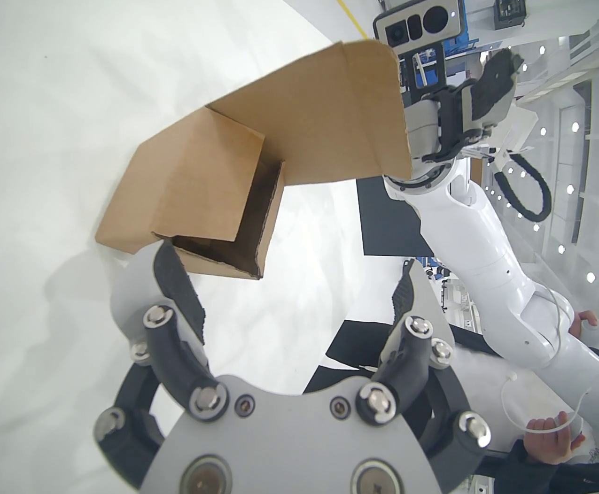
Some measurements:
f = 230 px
Seen from the camera, point 525,93 lies at a depth of 216.5 in.
The carton located at 196,196 lies at roughly 4.5 in from the camera.
The depth at point 308,204 is 15.3 in.
The actual distance between point 369,50 and the carton located at 196,196 is close to 3.9 in.
Of point 384,293 and point 321,195, the one sitting further away is point 384,293.
Of point 77,454 and point 369,50, the more distant from the viewpoint is point 77,454.
The camera sees point 282,119 at a depth of 4.7 in.
